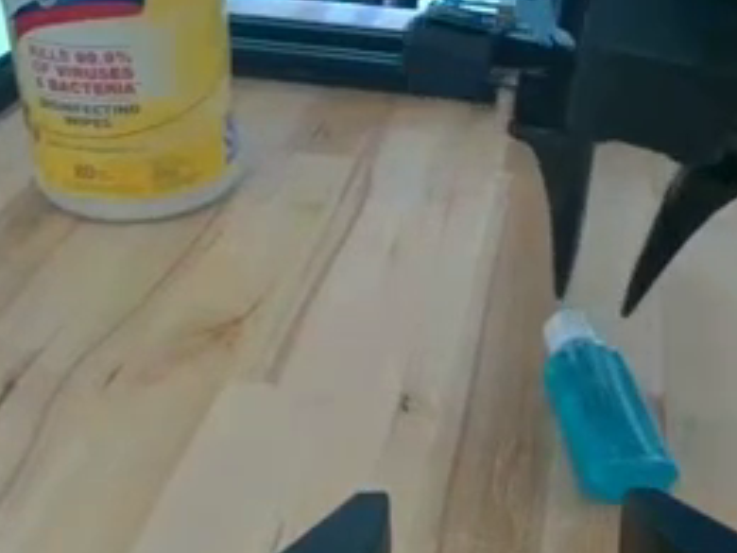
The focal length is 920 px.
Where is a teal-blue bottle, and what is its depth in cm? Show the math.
Position in the image: (625, 460)
Edge pixels: (559, 425), (638, 388)
Apparent size = √((638 − 559)² + (425 − 388)²) = 87 px
Real size ≈ 3.3 cm
Depth = focal length × real size ÷ apparent size = 920 × 3.3 ÷ 87 = 34.9 cm
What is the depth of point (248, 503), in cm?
31.7
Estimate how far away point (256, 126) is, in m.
0.57
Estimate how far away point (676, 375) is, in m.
0.39
